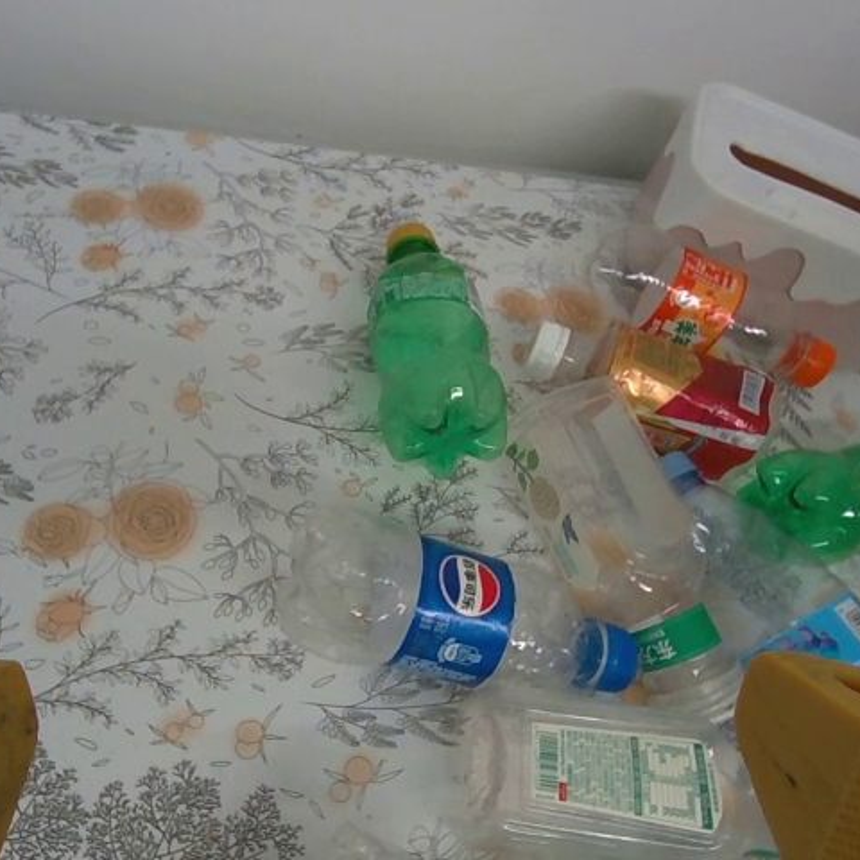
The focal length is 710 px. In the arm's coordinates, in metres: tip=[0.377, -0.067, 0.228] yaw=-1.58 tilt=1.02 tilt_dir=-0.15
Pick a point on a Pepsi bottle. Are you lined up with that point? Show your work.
Pepsi bottle: at (432, 611)
Going straight down, the gripper lands at: (263, 808)
Offset right in the image ≈ 0.055 m
Offset up in the image ≈ 0.065 m
Image right, in the arm's axes = (cos(yaw), sin(yaw)) = (cos(-1.58), sin(-1.58)) = (-0.009, -1.000)
Image up, in the arm's axes = (-sin(yaw), cos(yaw)) = (1.000, -0.009)
Move = offset right × image right + offset up × image up = 0.055 × (-0.009, -1.000) + 0.065 × (1.000, -0.009) = (0.065, -0.056) m
New position = tip + move = (0.377, -0.067) + (0.065, -0.056) = (0.442, -0.123) m
Length of the move = √(0.065² + (-0.056)²) = 0.086 m
Lined up (within 0.02 m)? 0.086 ≥ 0.02, so no
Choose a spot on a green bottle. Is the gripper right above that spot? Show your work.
Green bottle: at (432, 350)
Going straight down, the gripper lands at: (263, 808)
Offset right in the image ≈ 0.062 m
Offset up in the image ≈ 0.193 m
Image right, in the arm's axes = (cos(yaw), sin(yaw)) = (cos(-1.58), sin(-1.58)) = (-0.009, -1.000)
Image up, in the arm's axes = (-sin(yaw), cos(yaw)) = (1.000, -0.009)
Move = offset right × image right + offset up × image up = 0.062 × (-0.009, -1.000) + 0.193 × (1.000, -0.009) = (0.192, -0.064) m
New position = tip + move = (0.377, -0.067) + (0.192, -0.064) = (0.569, -0.131) m
Length of the move = √(0.192² + (-0.064)²) = 0.202 m
Lined up (within 0.02 m)? 0.202 ≥ 0.02, so no
